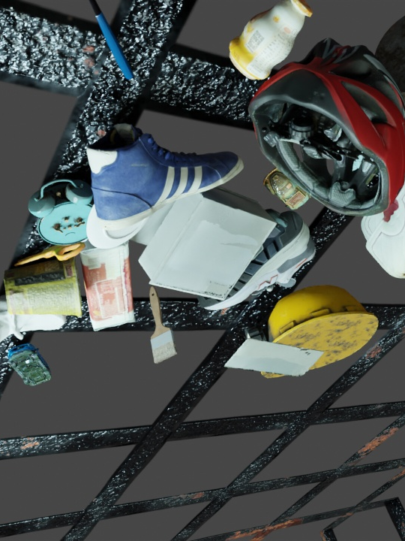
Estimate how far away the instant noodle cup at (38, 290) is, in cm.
105.4
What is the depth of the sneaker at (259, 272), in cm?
123.5
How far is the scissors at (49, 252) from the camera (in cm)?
103.2
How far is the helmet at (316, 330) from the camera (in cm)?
139.7
